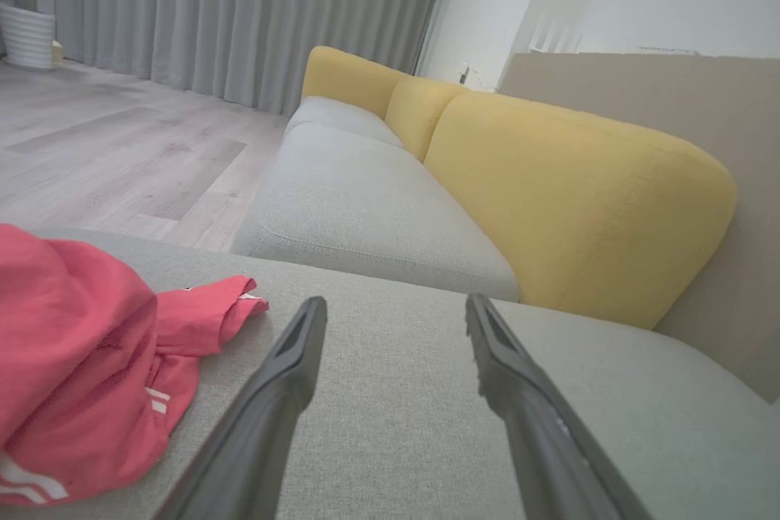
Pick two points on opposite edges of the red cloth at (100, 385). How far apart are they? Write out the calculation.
Physical span ≈ 12.9 cm
Edges: (100, 250), (100, 492)
Apparent span = 492 - 250 = 242 px
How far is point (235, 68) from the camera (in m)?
3.108
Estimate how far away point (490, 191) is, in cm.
100.2
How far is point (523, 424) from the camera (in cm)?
6.9
